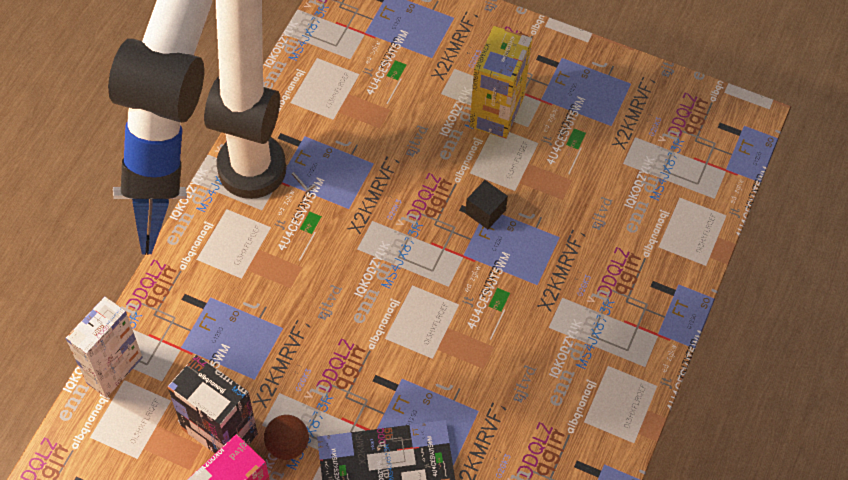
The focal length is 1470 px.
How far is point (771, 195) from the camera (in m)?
3.368
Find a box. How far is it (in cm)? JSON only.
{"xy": [105, 347], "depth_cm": 214.5}
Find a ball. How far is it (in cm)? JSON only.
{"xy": [286, 437], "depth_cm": 215.4}
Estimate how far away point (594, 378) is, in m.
2.278
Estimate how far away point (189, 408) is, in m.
2.095
